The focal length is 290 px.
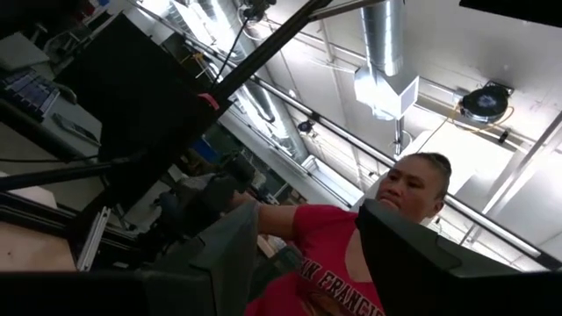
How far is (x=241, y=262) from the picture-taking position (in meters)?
0.077

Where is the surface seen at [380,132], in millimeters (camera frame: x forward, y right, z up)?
(3887, 1333, 384)

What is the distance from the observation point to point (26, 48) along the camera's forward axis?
1.038 metres

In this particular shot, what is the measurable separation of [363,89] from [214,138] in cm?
332.8

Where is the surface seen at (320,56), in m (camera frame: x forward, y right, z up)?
(3.590, 0.466, 1.320)

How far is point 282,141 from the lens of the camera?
5.526m

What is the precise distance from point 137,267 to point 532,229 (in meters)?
3.852

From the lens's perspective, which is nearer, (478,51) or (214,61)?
(478,51)

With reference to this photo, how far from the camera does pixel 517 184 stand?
242.3 cm

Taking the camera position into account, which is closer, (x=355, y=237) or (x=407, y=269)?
(x=407, y=269)

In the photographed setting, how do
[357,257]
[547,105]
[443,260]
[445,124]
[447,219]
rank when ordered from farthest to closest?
[447,219] > [445,124] > [547,105] > [357,257] > [443,260]

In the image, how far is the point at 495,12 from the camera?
1.940 ft

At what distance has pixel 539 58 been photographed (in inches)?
73.87

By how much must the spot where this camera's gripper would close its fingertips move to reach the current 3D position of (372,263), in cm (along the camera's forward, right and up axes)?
(-1.9, 1.8, -1.4)

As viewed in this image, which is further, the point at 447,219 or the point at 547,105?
the point at 447,219

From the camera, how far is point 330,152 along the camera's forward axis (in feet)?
17.202

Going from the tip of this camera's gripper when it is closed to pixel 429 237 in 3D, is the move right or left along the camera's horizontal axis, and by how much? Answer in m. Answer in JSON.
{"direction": "right", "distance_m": 0.026}

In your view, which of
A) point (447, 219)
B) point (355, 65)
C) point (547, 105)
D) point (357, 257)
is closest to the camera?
point (357, 257)

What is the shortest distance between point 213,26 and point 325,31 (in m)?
2.017

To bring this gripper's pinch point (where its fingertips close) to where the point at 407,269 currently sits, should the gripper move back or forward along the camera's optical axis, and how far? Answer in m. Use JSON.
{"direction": "back", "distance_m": 0.040}

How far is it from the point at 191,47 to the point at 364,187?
3971 mm

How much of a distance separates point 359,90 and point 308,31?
1.057m

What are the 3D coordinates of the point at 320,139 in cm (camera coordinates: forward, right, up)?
(522.9, 69.3, 40.2)

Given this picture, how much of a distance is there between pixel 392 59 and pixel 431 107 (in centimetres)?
87.1

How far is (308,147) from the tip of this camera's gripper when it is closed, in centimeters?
550.9

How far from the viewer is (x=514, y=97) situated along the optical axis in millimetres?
2213

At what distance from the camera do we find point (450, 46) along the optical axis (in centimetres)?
226.2
